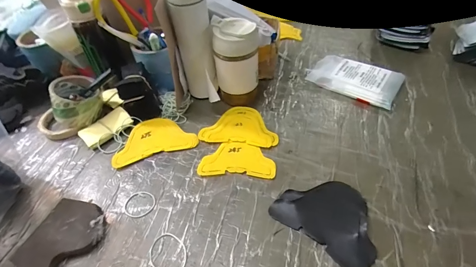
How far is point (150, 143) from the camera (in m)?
0.516
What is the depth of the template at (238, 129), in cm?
53.0
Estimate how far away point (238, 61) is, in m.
0.494
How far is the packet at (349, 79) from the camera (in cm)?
58.3
